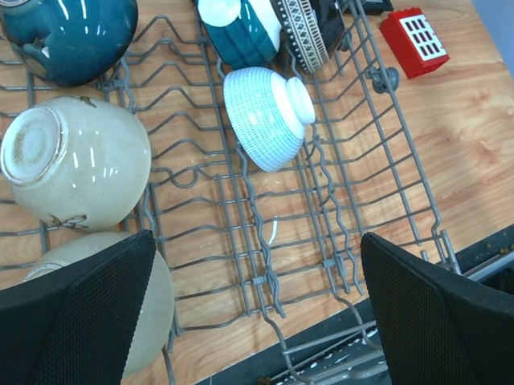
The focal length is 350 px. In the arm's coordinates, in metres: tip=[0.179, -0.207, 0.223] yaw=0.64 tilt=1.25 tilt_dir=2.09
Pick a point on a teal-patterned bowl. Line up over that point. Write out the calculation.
Teal-patterned bowl: pixel (240, 22)
Where the gripper would land: (185, 285)
Gap right in the image ~ 0.016 m
Gap up in the image ~ 0.235 m
Image right, in the arm's axes = (cos(yaw), sin(yaw)) = (cos(0.64), sin(0.64)) = (0.802, 0.597)
Image up, in the arm's axes = (-sin(yaw), cos(yaw)) = (-0.597, 0.802)
Move = gap right * image right + gap up * image up = 0.016 * (0.802, 0.597) + 0.235 * (-0.597, 0.802) = (-0.127, 0.198) m
New position = tip + move = (0.179, -0.207) + (-0.127, 0.198) = (0.052, -0.009) m
Distance to move = sqrt((-0.127)**2 + 0.198**2) = 0.235 m
Lined up before the move (within 0.02 m)? 0.235 >= 0.02, so no
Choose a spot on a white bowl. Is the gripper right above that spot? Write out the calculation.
White bowl: pixel (269, 103)
Where the gripper would land: (185, 285)
Gap right in the image ~ 0.047 m
Gap up in the image ~ 0.154 m
Image right, in the arm's axes = (cos(yaw), sin(yaw)) = (cos(0.64), sin(0.64)) = (0.802, 0.597)
Image up, in the arm's axes = (-sin(yaw), cos(yaw)) = (-0.597, 0.802)
Move = gap right * image right + gap up * image up = 0.047 * (0.802, 0.597) + 0.154 * (-0.597, 0.802) = (-0.054, 0.152) m
New position = tip + move = (0.179, -0.207) + (-0.054, 0.152) = (0.125, -0.055) m
Distance to move = sqrt((-0.054)**2 + 0.152**2) = 0.161 m
Lined up (within 0.02 m)? 0.161 >= 0.02, so no
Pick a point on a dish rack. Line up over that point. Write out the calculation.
Dish rack: pixel (269, 228)
Where the gripper would land: (185, 285)
Gap right in the image ~ 0.086 m
Gap up in the image ~ 0.067 m
Image right, in the arm's axes = (cos(yaw), sin(yaw)) = (cos(0.64), sin(0.64)) = (0.802, 0.597)
Image up, in the arm's axes = (-sin(yaw), cos(yaw)) = (-0.597, 0.802)
Move = gap right * image right + gap up * image up = 0.086 * (0.802, 0.597) + 0.067 * (-0.597, 0.802) = (0.029, 0.105) m
New position = tip + move = (0.179, -0.207) + (0.029, 0.105) = (0.208, -0.102) m
Distance to move = sqrt(0.029**2 + 0.105**2) = 0.109 m
Lined up before the move (within 0.02 m)? 0.109 >= 0.02, so no
